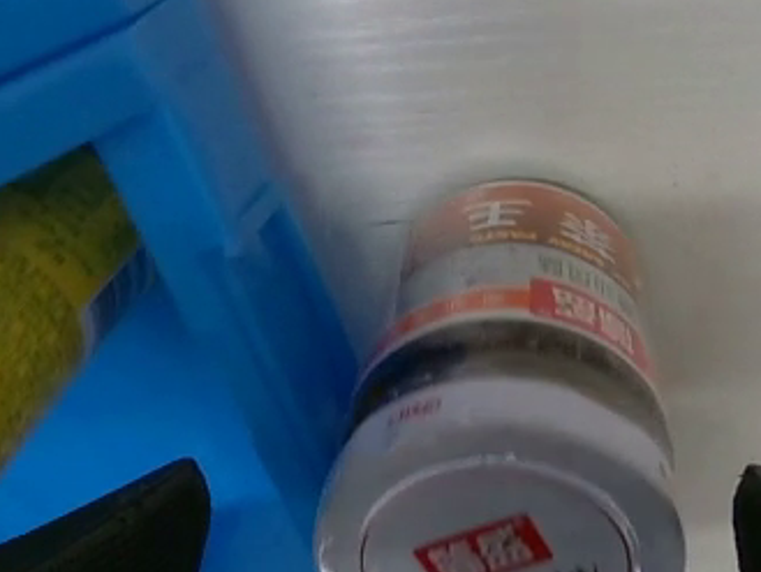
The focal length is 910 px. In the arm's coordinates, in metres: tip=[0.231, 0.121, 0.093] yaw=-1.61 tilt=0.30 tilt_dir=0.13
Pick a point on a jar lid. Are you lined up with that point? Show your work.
Jar lid: at (503, 547)
Where the gripper would land: (468, 482)
Offset right in the picture ~ 0.006 m
Offset up in the picture ~ -0.007 m
Picture right, in the arm's axes = (cos(yaw), sin(yaw)) = (cos(-1.61), sin(-1.61)) = (-0.039, -0.999)
Picture up, in the arm's axes = (-sin(yaw), cos(yaw)) = (0.999, -0.039)
Move = offset right * picture right + offset up * picture up = 0.006 * (-0.039, -0.999) + (-0.007) * (0.999, -0.039) = (-0.007, -0.006) m
Goal = tip + move = (0.231, 0.121) + (-0.007, -0.006) = (0.224, 0.115) m
Length of the move = sqrt((-0.007)**2 + (-0.006)**2) = 0.009 m
Lined up (within 0.02 m)? 0.009 < 0.02, so yes
